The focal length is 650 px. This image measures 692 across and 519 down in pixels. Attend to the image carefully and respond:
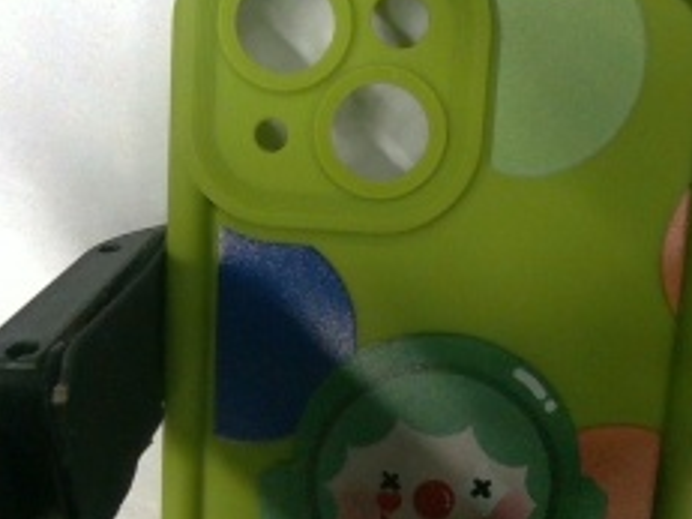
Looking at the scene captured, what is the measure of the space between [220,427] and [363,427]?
0.065 feet

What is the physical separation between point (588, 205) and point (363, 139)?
1.13 inches

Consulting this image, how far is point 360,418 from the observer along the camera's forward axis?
9.1 cm

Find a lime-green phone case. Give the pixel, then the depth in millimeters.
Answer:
(453, 277), 80 millimeters

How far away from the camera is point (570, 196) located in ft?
0.26

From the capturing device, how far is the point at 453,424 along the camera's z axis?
0.09 metres

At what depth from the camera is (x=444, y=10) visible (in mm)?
81

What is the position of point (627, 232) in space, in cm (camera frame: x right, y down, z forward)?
(3.5, -0.3, 7.8)

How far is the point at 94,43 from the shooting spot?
0.314ft

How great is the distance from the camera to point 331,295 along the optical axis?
0.08 metres

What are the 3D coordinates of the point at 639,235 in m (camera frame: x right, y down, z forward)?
(0.036, -0.003, 0.078)

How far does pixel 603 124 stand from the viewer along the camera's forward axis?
0.274ft

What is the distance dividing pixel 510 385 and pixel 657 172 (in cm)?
3.4

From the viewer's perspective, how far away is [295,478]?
8.6 cm

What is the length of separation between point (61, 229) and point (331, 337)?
48 mm

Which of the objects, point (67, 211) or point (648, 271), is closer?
point (648, 271)
